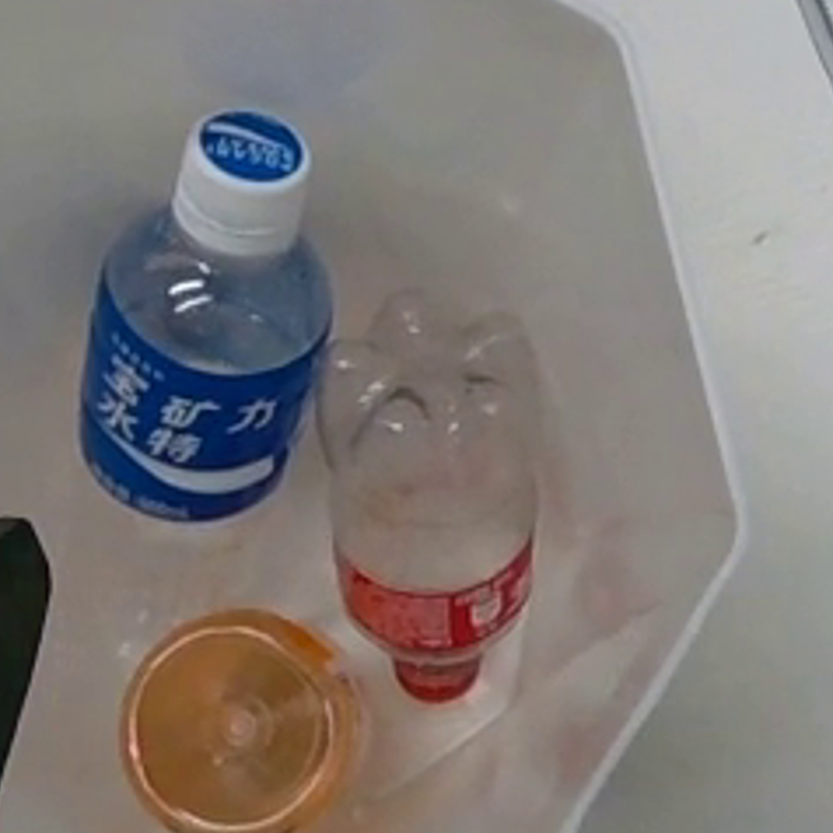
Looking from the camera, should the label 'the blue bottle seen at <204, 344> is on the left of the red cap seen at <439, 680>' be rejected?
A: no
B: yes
A
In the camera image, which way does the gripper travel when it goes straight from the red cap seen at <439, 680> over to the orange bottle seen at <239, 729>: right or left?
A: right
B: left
B
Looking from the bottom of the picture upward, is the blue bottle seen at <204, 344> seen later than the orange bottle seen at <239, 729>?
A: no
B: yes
B
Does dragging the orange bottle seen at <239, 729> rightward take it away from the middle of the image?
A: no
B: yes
A
